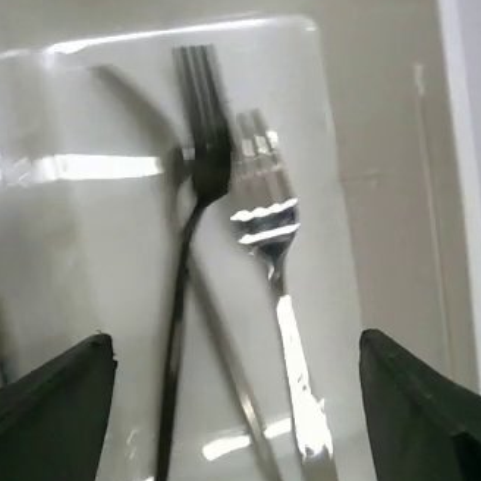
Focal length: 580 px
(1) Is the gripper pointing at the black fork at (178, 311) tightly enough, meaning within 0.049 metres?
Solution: nope
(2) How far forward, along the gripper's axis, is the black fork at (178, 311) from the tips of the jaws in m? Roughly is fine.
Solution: approximately 0.07 metres
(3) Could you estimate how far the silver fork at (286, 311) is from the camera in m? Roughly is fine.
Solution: approximately 0.27 metres
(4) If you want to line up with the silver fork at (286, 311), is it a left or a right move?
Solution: right
